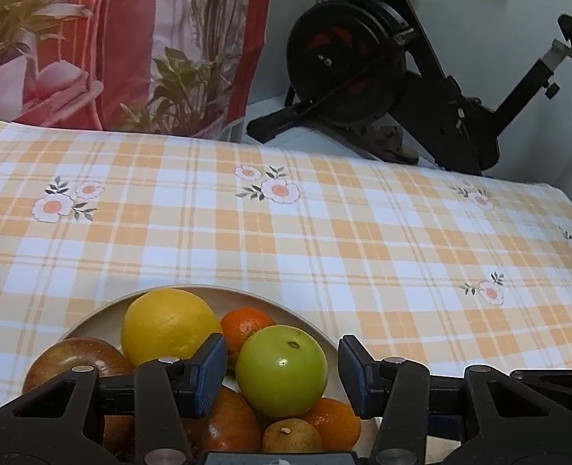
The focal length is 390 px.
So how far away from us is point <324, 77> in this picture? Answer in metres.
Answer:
1.36 metres.
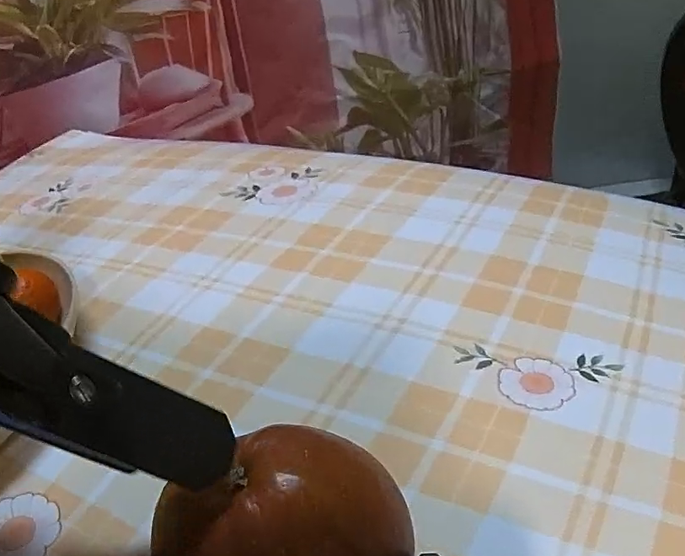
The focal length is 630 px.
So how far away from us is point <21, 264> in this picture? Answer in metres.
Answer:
0.33 metres.
